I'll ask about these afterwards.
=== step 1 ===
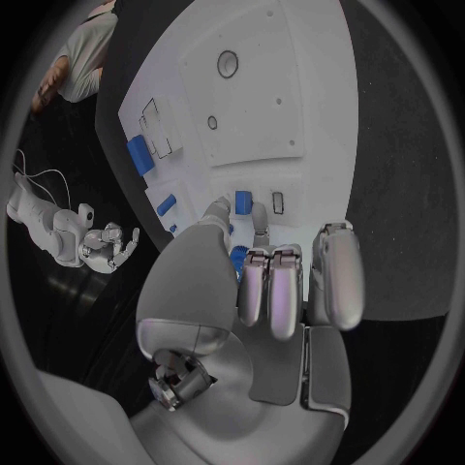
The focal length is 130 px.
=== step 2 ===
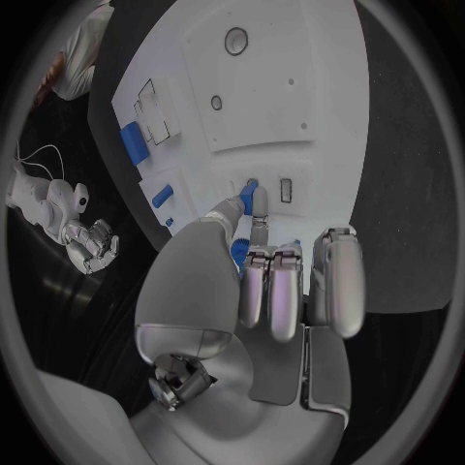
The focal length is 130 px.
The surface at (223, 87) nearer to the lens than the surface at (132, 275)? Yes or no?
yes
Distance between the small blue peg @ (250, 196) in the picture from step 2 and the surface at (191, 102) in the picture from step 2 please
about 11.2 cm
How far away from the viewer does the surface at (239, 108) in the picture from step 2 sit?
about 9.8 cm
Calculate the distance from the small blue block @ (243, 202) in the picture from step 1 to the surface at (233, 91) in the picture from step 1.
about 9.1 cm
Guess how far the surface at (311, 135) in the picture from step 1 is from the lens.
about 9.0 cm
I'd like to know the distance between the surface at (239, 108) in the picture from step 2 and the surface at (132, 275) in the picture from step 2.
about 111.4 cm
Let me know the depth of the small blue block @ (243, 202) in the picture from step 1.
about 14.3 cm
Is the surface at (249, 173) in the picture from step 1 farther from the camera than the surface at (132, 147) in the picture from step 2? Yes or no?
no
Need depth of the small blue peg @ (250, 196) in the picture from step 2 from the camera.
about 12.6 cm
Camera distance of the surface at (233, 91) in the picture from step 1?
about 9.3 cm
